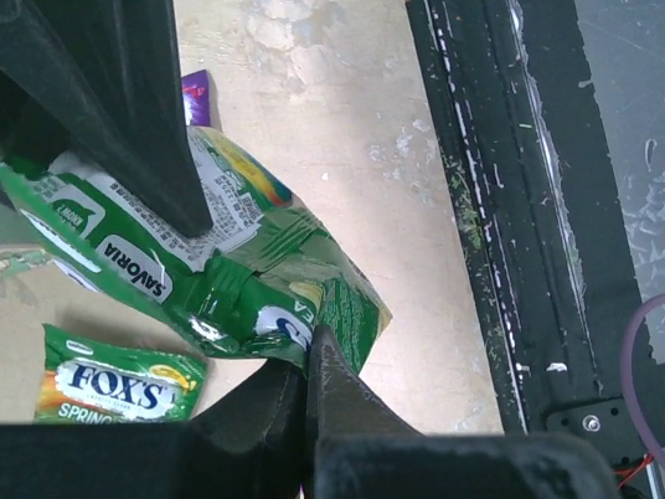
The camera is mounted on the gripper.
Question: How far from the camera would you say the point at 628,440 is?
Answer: It's about 37.8 cm away.

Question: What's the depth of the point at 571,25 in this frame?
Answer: Looks like 38.9 cm.

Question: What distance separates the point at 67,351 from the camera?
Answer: It's roughly 39.6 cm from the lens.

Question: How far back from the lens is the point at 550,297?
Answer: It's roughly 38.9 cm from the lens.

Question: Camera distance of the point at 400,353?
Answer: Its depth is about 39.8 cm.

